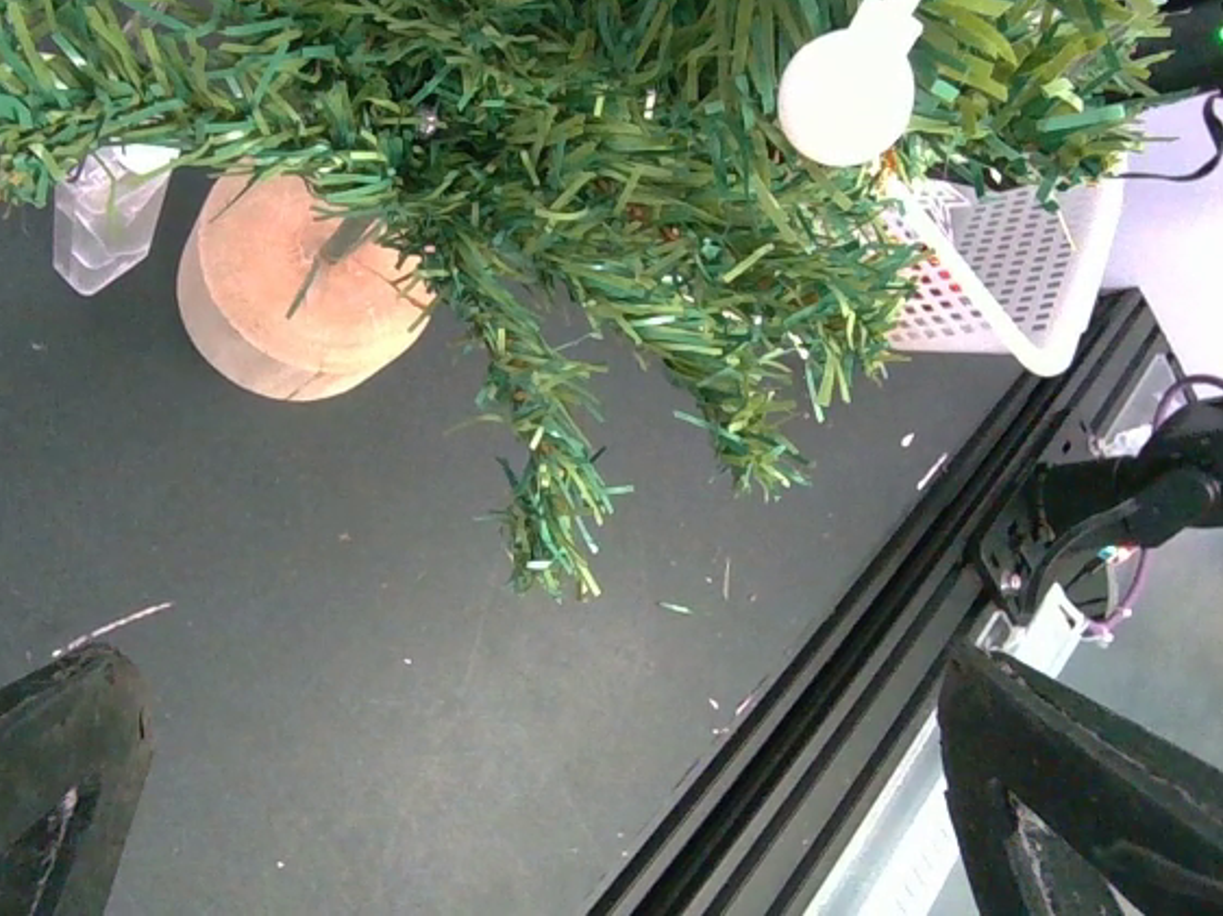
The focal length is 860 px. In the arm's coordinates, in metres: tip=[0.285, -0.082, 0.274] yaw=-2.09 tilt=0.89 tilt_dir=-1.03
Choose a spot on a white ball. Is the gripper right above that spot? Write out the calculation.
White ball: at (847, 90)
Going straight down, the gripper lands at: (181, 671)
Gap right in the picture ≈ 0.020 m
Gap up in the picture ≈ 0.067 m
Picture right, in the arm's axes = (cos(yaw), sin(yaw)) = (cos(-2.09), sin(-2.09)) = (-0.496, -0.868)
Picture up, in the arm's axes = (-sin(yaw), cos(yaw)) = (0.868, -0.496)
Move = gap right × picture right + gap up × picture up = 0.020 × (-0.496, -0.868) + 0.067 × (0.868, -0.496) = (0.048, -0.051) m
Target = tip + move = (0.285, -0.082) + (0.048, -0.051) = (0.333, -0.133) m
Distance to move = √(0.048² + (-0.051)²) = 0.070 m
Lined up (within 0.02 m)? 0.070 ≥ 0.02, so no
